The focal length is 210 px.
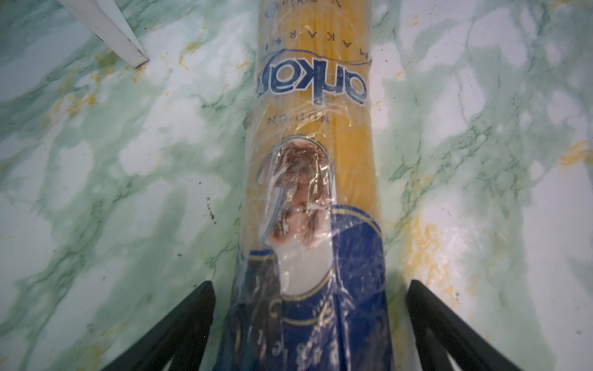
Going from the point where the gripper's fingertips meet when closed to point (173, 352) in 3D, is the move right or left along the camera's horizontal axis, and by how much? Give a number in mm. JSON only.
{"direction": "left", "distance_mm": 46}

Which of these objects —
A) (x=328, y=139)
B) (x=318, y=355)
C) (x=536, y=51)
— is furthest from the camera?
(x=536, y=51)

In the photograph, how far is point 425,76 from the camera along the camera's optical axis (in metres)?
0.130

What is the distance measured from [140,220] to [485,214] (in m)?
0.183

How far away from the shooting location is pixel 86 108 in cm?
13.7

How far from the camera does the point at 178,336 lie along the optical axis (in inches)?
2.80

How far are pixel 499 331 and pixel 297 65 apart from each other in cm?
14.3

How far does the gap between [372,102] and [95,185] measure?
17.1 centimetres

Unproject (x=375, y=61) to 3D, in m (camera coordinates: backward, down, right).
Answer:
(-0.135, -0.067, 0.042)

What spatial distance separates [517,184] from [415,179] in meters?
0.052

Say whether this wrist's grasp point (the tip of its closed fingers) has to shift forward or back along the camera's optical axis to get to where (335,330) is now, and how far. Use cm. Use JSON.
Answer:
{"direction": "back", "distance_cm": 3.1}

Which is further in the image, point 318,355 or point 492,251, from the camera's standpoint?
point 492,251

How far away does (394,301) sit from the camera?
0.319 feet

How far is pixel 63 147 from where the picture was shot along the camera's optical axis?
0.129 metres

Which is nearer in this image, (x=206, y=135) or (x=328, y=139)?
(x=328, y=139)

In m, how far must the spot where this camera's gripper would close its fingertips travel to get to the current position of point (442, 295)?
0.063

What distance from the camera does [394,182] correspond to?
0.113 m

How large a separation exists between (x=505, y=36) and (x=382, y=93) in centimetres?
9.2

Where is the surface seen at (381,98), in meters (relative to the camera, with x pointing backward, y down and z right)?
(-0.128, -0.042, 0.044)

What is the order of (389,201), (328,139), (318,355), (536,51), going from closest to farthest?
(318,355)
(328,139)
(389,201)
(536,51)

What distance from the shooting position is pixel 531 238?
10.2cm

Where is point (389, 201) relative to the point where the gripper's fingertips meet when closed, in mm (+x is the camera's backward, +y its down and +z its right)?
(-16, -36, 43)

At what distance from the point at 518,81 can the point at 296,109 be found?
0.460 ft

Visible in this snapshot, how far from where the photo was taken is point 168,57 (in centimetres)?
14.6

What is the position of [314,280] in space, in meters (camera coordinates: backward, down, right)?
(-0.067, 0.033, 0.002)

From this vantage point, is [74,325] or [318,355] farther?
[74,325]

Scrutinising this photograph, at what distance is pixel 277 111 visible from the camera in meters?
0.091
